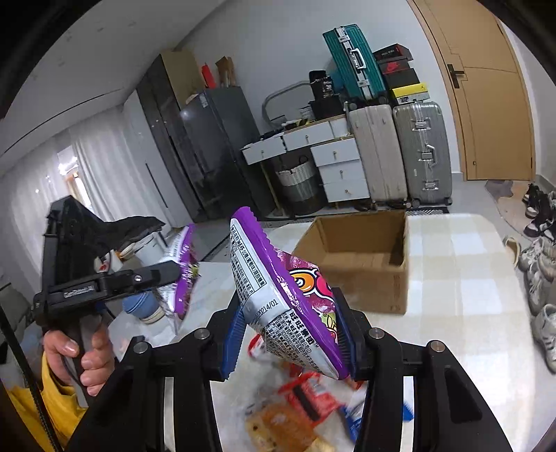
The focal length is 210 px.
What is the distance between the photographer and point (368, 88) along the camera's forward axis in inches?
43.34

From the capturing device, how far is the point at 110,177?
2349 mm

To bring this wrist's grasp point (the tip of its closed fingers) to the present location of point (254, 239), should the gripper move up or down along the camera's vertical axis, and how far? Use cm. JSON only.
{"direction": "up", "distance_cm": 3.7}

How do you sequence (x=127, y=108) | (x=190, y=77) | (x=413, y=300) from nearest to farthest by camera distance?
(x=413, y=300) < (x=190, y=77) < (x=127, y=108)

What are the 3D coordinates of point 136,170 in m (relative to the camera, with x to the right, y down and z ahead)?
(-2.479, -1.161, 2.704)

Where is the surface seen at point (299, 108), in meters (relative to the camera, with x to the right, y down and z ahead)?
(0.104, -1.258, 1.743)

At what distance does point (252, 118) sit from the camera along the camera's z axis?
199.7 centimetres

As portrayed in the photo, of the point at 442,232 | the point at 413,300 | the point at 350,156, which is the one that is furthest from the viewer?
the point at 350,156

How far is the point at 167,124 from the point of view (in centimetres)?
201.5

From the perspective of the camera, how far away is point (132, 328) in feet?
2.072

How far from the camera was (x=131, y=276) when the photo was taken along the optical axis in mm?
154

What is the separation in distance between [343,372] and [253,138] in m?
2.287

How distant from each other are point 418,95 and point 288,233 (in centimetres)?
137.7

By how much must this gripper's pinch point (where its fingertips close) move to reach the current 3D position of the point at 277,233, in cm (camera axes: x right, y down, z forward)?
(-3.4, -6.1, 57.0)

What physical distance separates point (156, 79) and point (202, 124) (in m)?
1.094

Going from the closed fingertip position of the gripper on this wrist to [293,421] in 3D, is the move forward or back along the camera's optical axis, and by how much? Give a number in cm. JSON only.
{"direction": "forward", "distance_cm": 6.9}

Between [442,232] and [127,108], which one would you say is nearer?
[442,232]

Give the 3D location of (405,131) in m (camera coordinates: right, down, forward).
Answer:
(0.773, -0.720, 1.120)

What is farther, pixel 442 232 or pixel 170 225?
pixel 170 225

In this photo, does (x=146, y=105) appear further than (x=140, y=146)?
No

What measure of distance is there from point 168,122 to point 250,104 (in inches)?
40.57

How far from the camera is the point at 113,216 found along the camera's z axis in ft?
8.047

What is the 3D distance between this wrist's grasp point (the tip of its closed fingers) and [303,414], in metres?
0.193

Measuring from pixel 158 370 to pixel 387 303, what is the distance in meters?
0.300

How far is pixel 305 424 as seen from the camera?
19.0 centimetres

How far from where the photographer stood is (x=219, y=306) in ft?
1.538

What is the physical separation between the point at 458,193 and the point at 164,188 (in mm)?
3609
